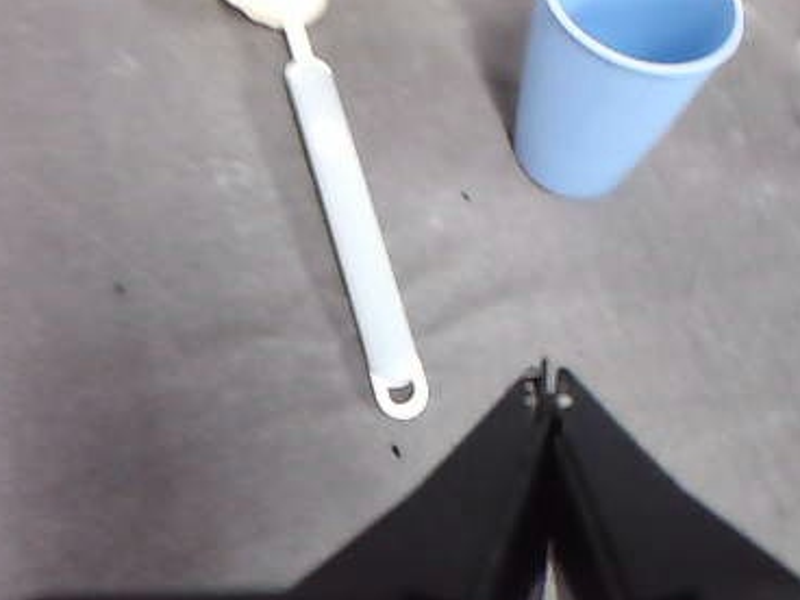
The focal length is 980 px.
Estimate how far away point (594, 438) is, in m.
0.109
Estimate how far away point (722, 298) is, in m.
0.447
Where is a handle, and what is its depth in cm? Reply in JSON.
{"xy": [392, 359], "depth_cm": 38.1}
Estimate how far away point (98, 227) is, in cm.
38.8
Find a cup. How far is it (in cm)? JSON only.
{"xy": [640, 11], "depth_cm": 44.1}
